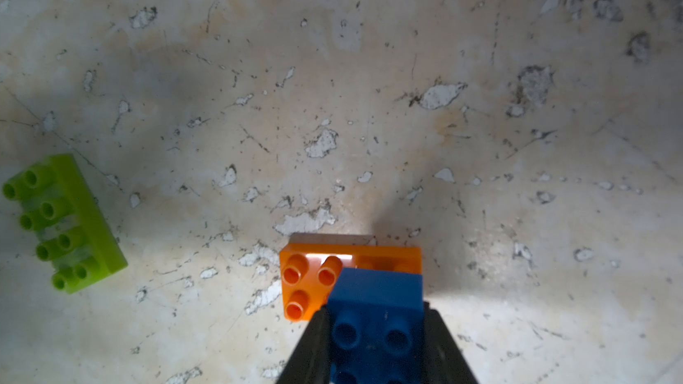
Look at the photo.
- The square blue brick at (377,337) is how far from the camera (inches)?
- approximately 3.2 in
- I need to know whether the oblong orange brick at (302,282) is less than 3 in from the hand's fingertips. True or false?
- true
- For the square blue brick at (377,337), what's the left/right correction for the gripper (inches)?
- right by 0.1 in
